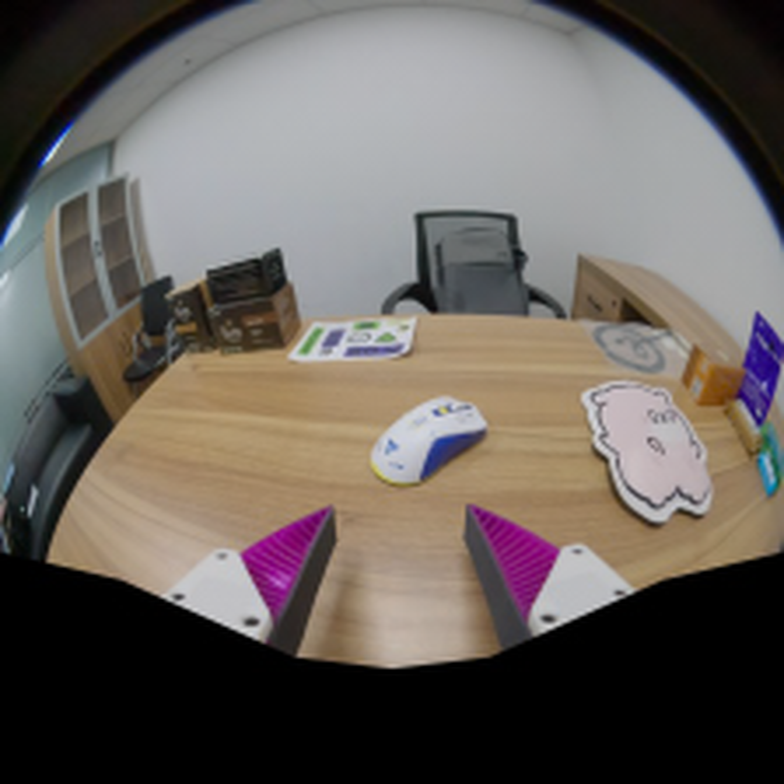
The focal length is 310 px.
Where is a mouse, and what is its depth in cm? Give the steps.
Position in the image: (435, 432)
Edge pixels: (376, 475), (470, 406)
Size in the image = √((470 - 376)² + (475 - 406)²) = 117 px
Actual size ≈ 11.5 cm
Depth = focal length · actual size / size in the image = 310 · 11.5 / 117 = 30.5 cm
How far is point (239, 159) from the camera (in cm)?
125.3
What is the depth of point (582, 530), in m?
0.203
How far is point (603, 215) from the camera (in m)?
1.196
